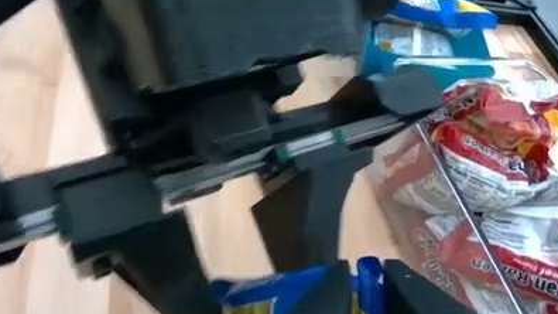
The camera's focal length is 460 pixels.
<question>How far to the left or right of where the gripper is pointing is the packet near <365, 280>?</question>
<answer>0.1 inches to the left</answer>
